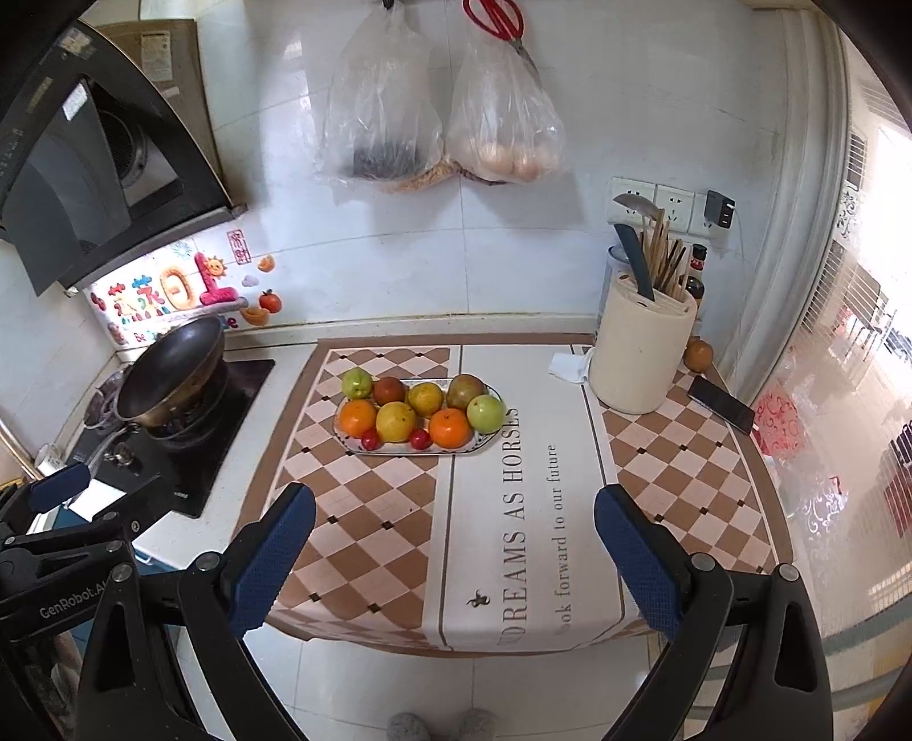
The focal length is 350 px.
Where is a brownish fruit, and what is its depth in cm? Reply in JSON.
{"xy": [467, 387], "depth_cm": 54.2}
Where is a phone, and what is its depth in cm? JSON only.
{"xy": [739, 415], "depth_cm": 51.5}
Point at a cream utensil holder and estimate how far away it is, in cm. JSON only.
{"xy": [641, 343], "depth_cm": 46.8}
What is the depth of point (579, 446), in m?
0.526
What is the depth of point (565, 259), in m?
0.621
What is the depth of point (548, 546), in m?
0.417
